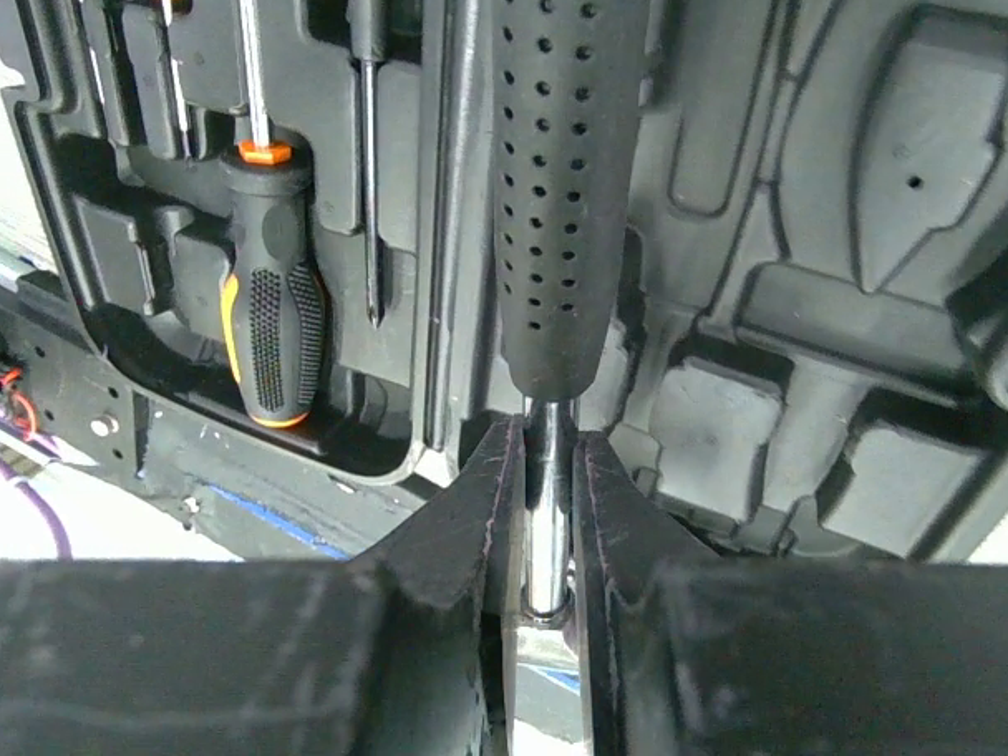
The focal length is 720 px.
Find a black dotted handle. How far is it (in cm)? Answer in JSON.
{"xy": [572, 2], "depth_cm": 7.9}
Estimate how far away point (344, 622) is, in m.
0.038
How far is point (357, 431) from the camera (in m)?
0.262
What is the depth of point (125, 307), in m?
0.257
